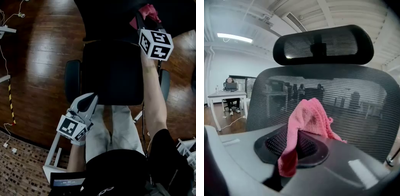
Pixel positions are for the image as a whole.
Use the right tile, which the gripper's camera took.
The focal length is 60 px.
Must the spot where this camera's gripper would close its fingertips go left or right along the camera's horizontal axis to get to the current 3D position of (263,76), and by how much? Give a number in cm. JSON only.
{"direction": "left", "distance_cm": 13.3}

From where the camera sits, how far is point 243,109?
1.365 m

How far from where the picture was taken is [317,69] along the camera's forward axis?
0.535 ft

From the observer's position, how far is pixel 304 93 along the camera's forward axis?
0.156m

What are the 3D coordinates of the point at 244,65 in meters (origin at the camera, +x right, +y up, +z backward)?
(-2.621, 1.568, -1.667)

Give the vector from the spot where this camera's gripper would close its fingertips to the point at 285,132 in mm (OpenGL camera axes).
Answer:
(-4, -7, 21)

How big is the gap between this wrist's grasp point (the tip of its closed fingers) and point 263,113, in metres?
0.119

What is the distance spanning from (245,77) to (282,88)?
3355 millimetres

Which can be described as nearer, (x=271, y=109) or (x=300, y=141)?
(x=300, y=141)

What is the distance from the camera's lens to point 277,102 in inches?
6.49

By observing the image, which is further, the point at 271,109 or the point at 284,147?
the point at 271,109

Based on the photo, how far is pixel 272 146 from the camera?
0.185ft

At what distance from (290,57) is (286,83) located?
118 millimetres

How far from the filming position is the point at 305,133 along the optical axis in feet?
0.283

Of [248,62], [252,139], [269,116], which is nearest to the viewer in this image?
[252,139]

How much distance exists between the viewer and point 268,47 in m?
1.951

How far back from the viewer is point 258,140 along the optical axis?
43 millimetres

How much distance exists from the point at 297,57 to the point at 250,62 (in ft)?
11.029

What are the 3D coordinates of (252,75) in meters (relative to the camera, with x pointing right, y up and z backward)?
(-2.472, 1.122, -2.159)

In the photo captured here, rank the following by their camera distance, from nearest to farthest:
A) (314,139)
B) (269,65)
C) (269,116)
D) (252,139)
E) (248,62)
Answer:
(252,139) → (314,139) → (269,116) → (248,62) → (269,65)

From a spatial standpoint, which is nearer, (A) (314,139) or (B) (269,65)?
(A) (314,139)

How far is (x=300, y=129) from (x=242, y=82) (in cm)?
346.8

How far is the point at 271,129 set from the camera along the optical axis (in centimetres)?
7.1

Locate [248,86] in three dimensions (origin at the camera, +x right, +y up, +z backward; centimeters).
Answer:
(-270.9, 59.4, -217.5)

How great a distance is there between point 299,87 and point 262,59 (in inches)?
142.15

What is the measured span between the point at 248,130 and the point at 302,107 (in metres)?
0.242

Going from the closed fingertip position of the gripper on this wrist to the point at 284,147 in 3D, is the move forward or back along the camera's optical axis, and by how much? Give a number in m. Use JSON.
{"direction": "back", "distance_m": 0.025}
